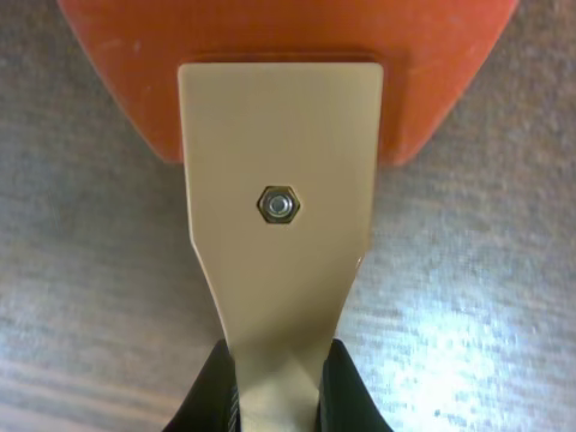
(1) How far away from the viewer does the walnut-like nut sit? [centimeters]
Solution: I can't spot any walnut-like nut.
(2) I want to know how far the surface at (275, 33) is from the surface at (214, 125). [centimeters]
Solution: 1.8 cm
(3) hex nut visible? Yes or no?
Solution: Yes
